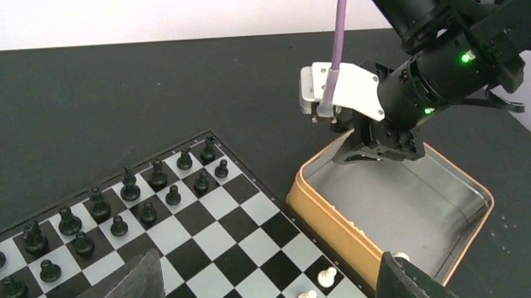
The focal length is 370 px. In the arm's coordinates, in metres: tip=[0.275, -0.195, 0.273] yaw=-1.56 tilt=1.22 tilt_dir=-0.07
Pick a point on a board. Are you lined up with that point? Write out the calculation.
Board: pixel (239, 256)
Spot straight below the gripper: below the picture
Offset right in the picture: about 0.024 m
Offset up in the picture: about 0.131 m
Picture right, in the arm's axes = (cos(yaw), sin(yaw)) = (cos(-1.56), sin(-1.56)) = (0.011, -1.000)
Picture up, in the arm's axes = (-sin(yaw), cos(yaw)) = (1.000, 0.011)
Move = offset right * picture right + offset up * picture up = 0.024 * (0.011, -1.000) + 0.131 * (1.000, 0.011) = (0.131, -0.023) m
Goal = tip + move = (0.275, -0.195) + (0.131, -0.023) = (0.406, -0.218) m
Distance to move = sqrt(0.131^2 + (-0.023)^2) = 0.133 m
Lined up (within 0.02 m)? 0.133 >= 0.02, so no
